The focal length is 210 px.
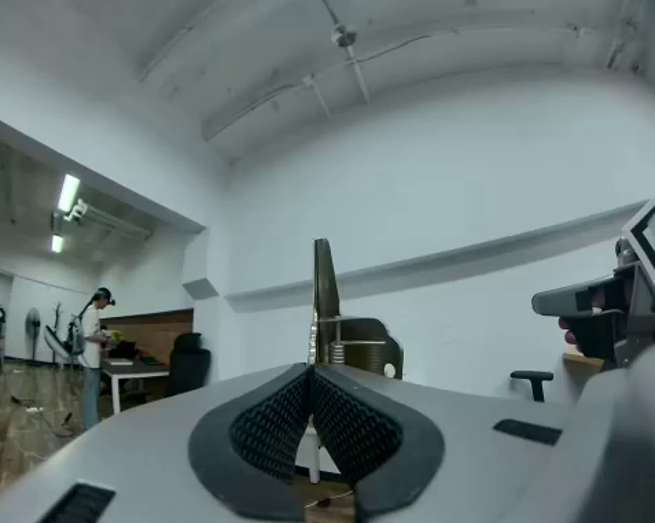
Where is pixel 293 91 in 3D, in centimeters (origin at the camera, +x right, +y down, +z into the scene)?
(-29.1, -161.1, 160.9)

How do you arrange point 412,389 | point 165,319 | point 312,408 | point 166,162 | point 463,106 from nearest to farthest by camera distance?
point 412,389 → point 312,408 → point 463,106 → point 166,162 → point 165,319

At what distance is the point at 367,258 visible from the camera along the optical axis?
4.322 feet

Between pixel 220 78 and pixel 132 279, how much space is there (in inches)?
148.03

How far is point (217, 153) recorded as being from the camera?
2.149 metres

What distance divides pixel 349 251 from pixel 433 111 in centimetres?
137.5

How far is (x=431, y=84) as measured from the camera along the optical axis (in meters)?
1.485

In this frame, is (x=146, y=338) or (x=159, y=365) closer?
(x=159, y=365)

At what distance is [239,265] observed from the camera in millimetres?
1761

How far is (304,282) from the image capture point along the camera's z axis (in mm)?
1487

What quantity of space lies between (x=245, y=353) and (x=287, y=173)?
5.622 feet

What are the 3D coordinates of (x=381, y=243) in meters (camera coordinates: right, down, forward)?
(0.342, -0.113, 1.309)

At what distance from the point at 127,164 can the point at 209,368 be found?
6.161 feet

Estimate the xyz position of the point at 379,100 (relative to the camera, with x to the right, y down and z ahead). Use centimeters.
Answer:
(52.3, -151.8, 166.6)

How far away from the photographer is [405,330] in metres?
1.253

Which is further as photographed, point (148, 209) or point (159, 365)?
point (159, 365)

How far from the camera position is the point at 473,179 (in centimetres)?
116.5

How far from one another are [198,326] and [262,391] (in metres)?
2.154

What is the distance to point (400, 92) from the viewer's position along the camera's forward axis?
1.600 meters

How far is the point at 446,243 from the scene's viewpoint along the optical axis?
1143mm

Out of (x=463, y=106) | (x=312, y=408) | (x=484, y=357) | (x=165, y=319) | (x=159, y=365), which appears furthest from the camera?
(x=165, y=319)

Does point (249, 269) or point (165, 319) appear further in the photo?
point (165, 319)

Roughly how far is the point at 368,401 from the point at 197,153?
2.601 metres
